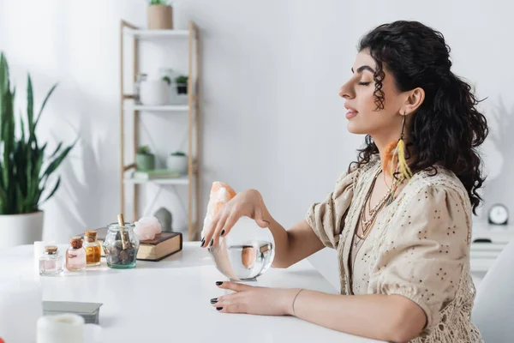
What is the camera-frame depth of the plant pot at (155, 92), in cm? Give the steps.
Edges: (139, 92), (168, 92)
Physical span across the view ≈ 16.2 cm
Span in pixels = 168 − 139 = 29 px
Focal length ≈ 620 px
Depth = focal length × physical span ÷ span in pixels = 620 × 16.2 ÷ 29 = 346.3 cm
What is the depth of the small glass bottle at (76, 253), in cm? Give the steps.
Edges: (75, 236), (75, 271)
Physical span across the view ≈ 8.7 cm
Span in pixels = 271 − 236 = 35 px
Depth = focal length × physical span ÷ span in pixels = 620 × 8.7 ÷ 35 = 154.1 cm
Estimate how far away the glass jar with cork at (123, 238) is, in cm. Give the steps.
Edges: (121, 214), (112, 268)
Physical span across the view ≈ 13.8 cm
Span in pixels = √((121 − 112)² + (268 − 214)²) = 55 px
Depth = focal length × physical span ÷ span in pixels = 620 × 13.8 ÷ 55 = 155.6 cm
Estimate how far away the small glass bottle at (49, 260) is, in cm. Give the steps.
Edges: (51, 244), (51, 275)
Physical span across the view ≈ 7.4 cm
Span in pixels = 275 − 244 = 31 px
Depth = focal length × physical span ÷ span in pixels = 620 × 7.4 ÷ 31 = 148.0 cm
